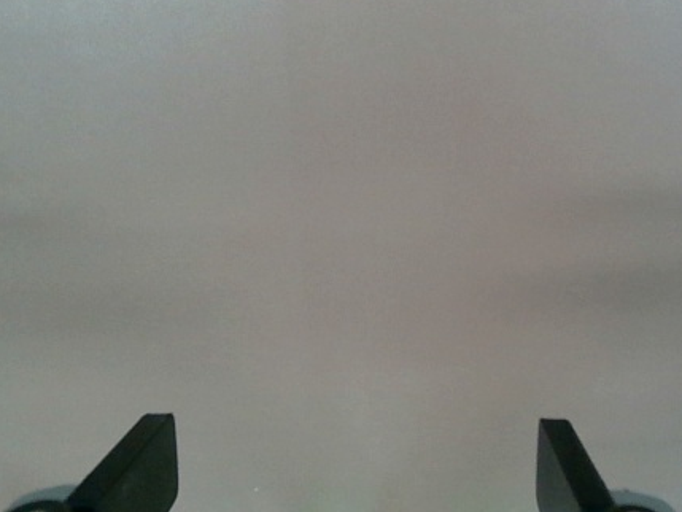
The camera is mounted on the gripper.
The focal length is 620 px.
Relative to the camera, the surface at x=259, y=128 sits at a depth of 582 millimeters.
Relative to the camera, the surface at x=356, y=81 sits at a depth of 558 millimeters.
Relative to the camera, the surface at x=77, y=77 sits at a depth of 585 millimeters.
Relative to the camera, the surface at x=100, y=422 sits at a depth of 700 millimeters.
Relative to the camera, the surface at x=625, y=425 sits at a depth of 639 millimeters.
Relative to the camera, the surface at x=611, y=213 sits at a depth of 571 millimeters.
